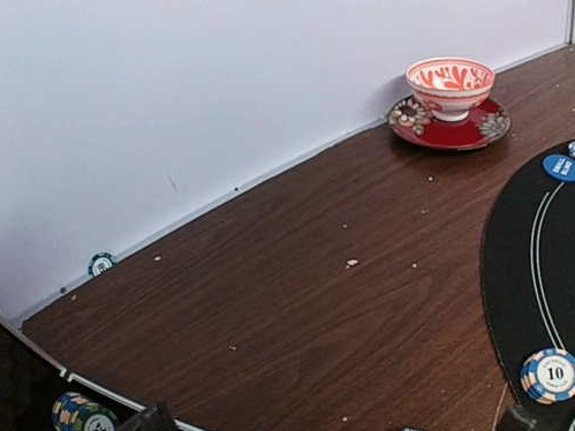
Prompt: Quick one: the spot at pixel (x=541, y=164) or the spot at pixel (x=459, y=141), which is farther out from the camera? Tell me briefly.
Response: The spot at pixel (x=459, y=141), I'd say.

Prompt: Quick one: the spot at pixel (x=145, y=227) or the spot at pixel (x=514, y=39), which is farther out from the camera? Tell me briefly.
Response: The spot at pixel (x=514, y=39), I'd say.

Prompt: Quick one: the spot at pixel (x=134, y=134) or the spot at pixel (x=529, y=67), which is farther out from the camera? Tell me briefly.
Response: The spot at pixel (x=529, y=67), I'd say.

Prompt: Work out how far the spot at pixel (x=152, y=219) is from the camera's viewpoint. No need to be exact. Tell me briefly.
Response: Close to 46 centimeters.

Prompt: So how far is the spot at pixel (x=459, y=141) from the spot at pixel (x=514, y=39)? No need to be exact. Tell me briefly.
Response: Looks like 35 centimeters.

